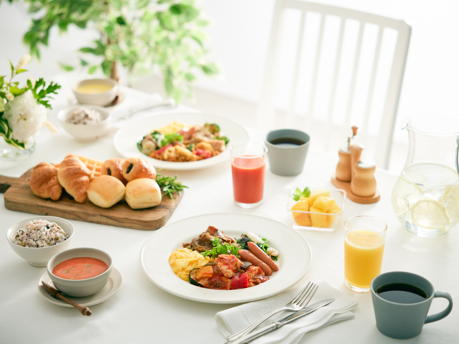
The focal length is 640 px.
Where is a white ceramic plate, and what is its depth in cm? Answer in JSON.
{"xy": [231, 227], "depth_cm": 113.5}
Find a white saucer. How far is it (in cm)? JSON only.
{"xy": [85, 299], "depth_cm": 96.5}
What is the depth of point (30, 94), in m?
1.251
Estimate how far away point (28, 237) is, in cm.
103.5
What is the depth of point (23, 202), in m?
1.193
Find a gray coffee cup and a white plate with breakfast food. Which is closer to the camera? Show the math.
Gray coffee cup: pixel (405, 312), depth ≈ 88.0 cm
White plate with breakfast food: pixel (224, 238), depth ≈ 107.6 cm
Comparison: 88.0 < 107.6
Closer to the camera: gray coffee cup
